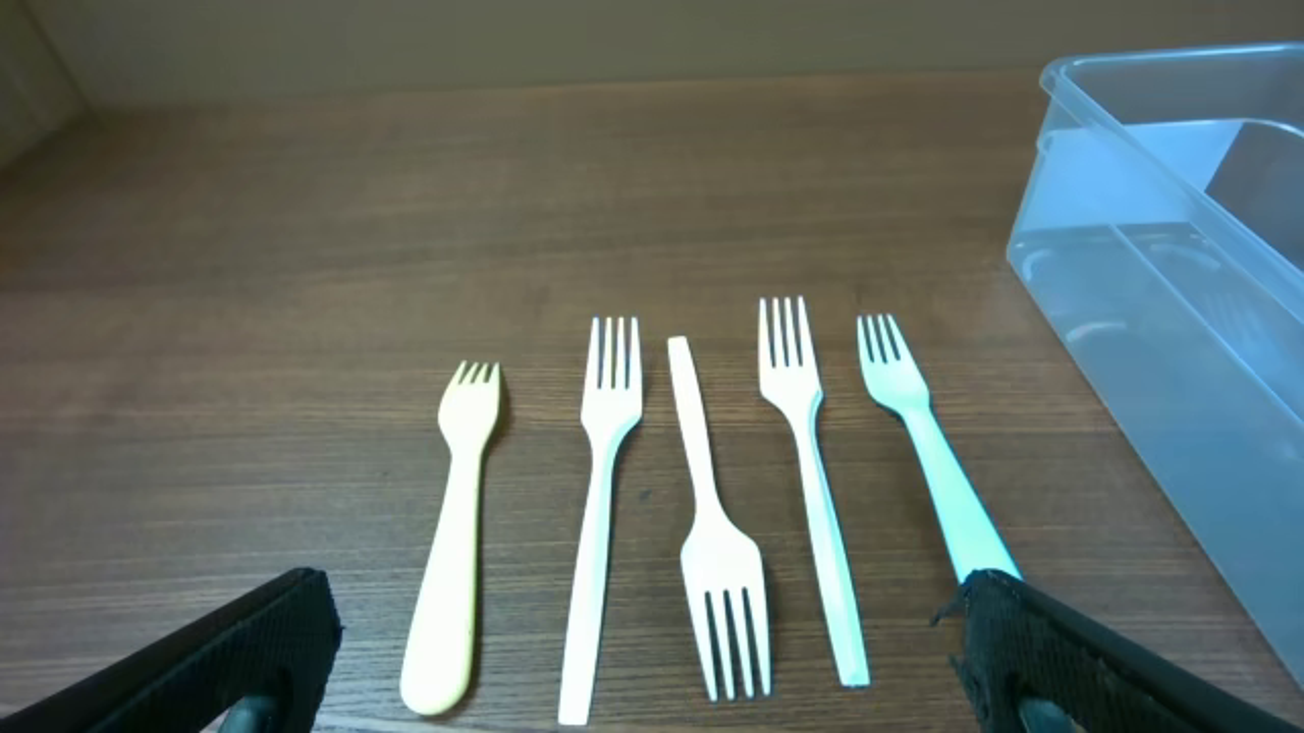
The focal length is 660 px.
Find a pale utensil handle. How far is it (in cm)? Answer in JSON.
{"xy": [822, 518], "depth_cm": 25.1}
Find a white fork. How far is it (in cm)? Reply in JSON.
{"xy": [789, 373], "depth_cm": 30.3}
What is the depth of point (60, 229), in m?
0.436
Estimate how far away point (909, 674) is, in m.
0.211
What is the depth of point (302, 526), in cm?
26.1
